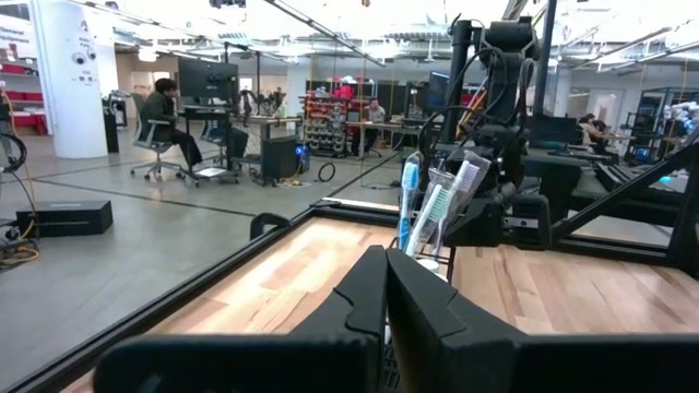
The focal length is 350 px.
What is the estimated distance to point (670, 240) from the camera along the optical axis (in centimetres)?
66.2

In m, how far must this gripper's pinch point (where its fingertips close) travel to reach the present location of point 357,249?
0.547

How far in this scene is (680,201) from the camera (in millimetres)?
635

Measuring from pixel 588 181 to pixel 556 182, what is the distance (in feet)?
0.391

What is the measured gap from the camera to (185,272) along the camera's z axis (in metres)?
2.062

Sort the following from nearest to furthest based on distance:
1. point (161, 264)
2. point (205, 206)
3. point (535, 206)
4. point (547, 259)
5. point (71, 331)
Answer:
point (535, 206)
point (547, 259)
point (71, 331)
point (161, 264)
point (205, 206)

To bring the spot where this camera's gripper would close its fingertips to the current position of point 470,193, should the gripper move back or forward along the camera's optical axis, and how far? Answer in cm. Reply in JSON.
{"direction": "forward", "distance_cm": 17.6}

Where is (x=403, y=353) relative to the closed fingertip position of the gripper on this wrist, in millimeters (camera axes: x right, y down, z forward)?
(2, 17, -26)

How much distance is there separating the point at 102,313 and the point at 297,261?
5.240ft

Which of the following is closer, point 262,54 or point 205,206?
point 205,206

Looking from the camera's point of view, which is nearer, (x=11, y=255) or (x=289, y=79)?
(x=11, y=255)

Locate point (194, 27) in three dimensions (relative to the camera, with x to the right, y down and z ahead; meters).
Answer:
(-2.009, -2.192, 4.471)

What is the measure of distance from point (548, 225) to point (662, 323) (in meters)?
0.252

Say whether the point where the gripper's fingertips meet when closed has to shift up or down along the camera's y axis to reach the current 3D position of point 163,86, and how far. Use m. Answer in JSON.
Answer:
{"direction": "up", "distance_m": 1.148}

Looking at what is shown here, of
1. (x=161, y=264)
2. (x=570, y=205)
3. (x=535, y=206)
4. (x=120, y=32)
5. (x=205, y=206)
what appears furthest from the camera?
(x=120, y=32)

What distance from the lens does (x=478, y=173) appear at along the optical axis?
273 millimetres

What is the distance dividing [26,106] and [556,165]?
16.948ft

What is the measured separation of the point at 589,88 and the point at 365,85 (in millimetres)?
2672

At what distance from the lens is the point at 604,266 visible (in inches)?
24.83

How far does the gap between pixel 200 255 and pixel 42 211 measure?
47.18 inches

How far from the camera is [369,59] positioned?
15.238 feet

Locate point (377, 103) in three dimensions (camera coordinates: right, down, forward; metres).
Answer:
(0.315, -1.230, 4.508)

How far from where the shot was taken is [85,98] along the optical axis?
3.875 meters

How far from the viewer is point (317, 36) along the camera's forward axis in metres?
4.594

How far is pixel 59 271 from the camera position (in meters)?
2.007

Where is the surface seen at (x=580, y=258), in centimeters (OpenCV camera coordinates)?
(43.0, 11.1, 66.3)

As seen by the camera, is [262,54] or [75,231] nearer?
[75,231]
